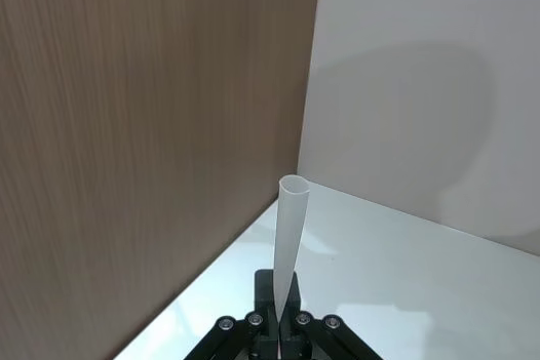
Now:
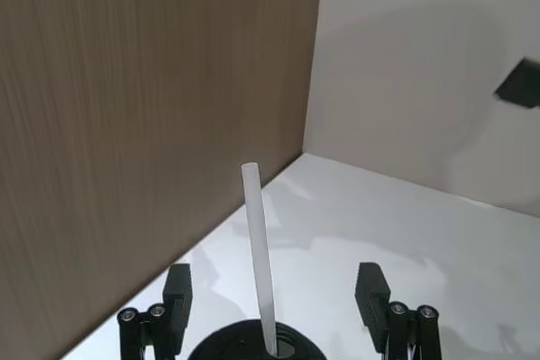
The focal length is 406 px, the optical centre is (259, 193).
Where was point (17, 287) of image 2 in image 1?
[12, 355]
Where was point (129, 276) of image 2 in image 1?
[123, 324]
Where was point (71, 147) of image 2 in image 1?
[63, 220]
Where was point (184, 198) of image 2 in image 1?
[177, 243]
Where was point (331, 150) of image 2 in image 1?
[326, 177]
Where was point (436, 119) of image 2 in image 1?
[430, 153]
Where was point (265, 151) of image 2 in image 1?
[259, 184]
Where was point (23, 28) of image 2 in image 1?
[13, 124]
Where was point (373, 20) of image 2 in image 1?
[368, 55]
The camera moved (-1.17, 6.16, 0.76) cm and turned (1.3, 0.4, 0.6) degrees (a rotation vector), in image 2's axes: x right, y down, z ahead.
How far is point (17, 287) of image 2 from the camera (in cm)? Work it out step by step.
Same point in image 1: (12, 355)
Lens distortion: small
With the camera's turn undone = (12, 355) rotated by (-1.3, -0.4, -0.6) degrees = (8, 369)
Parallax in y = 369 - 287 = 82 px
Pixels from centre = 369 - 193 = 176 px
Depth = (focal length * move down - pixels from centre * move ahead) / parallax = (406 * 6.16 - 176 * 0.76) / 82 = (2500.96 - 133.76) / 82 = 2367.2 / 82 = 28.9 cm
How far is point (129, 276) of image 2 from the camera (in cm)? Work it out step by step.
Same point in image 1: (123, 324)
Lens distortion: small
With the camera's turn undone = (123, 324) rotated by (-1.3, -0.4, -0.6) degrees = (120, 336)
Parallax in y = 336 - 276 = 60 px
Pixels from centre = 336 - 193 = 143 px
Depth = (focal length * move down - pixels from centre * move ahead) / parallax = (406 * 6.16 - 143 * 0.76) / 60 = (2500.96 - 108.68) / 60 = 2392.28 / 60 = 39.9 cm
